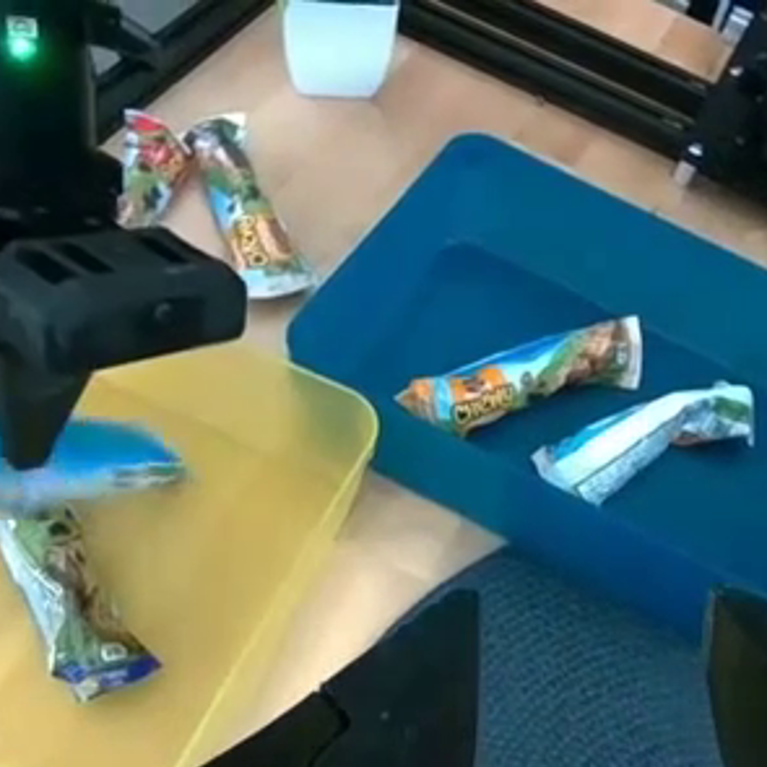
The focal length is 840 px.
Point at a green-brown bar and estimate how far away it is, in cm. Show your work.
Pixel: (71, 604)
Edge pixels: (21, 519), (115, 687)
Apparent span = √((115 − 21)² + (687 − 519)²) = 193 px
Real span ≈ 7.9 cm
Depth = focal length × real span ÷ apparent span = 840 × 7.9 ÷ 193 = 34.4 cm
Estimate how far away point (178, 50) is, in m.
0.519
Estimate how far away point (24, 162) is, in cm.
23.5
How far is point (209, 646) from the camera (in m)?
0.352
